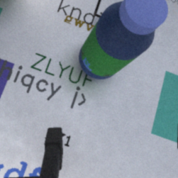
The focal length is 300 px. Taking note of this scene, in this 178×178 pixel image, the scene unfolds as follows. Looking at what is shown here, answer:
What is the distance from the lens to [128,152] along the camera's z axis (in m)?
0.307

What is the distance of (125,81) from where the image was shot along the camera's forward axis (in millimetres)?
320

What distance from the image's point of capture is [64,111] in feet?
0.985

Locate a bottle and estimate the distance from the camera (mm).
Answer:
[123,32], 212 mm

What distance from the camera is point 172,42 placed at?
1.115 feet

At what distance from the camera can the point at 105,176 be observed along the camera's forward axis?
0.979 feet

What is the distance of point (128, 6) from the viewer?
194 millimetres

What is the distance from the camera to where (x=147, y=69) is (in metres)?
0.327

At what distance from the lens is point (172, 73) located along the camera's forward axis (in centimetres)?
33.3
